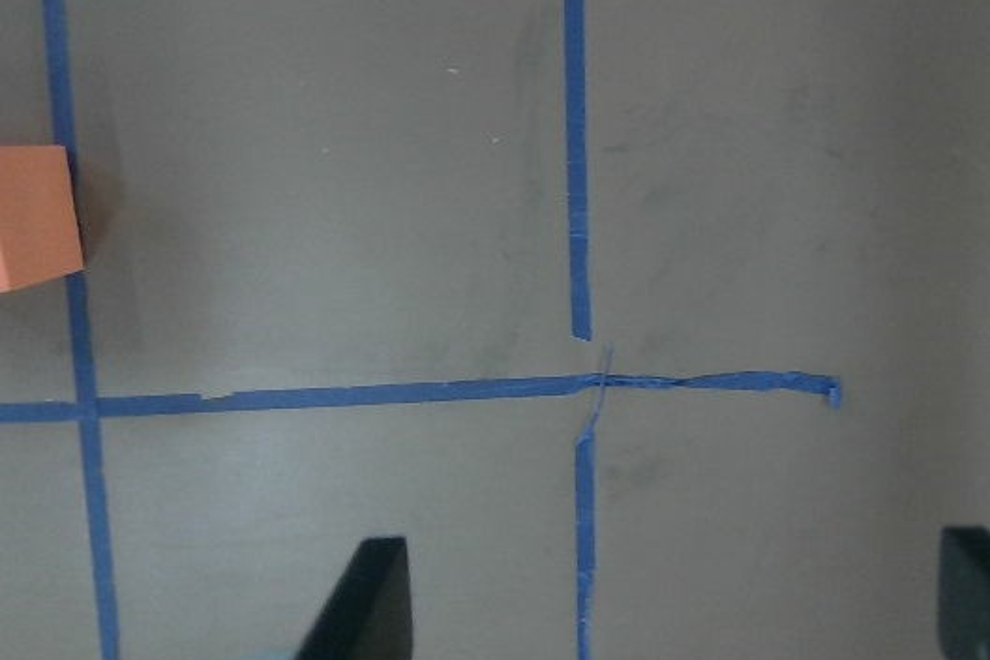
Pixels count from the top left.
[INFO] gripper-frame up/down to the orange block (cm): up: 4
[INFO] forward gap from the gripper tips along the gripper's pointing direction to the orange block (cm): 23
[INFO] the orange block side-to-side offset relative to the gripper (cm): left: 26
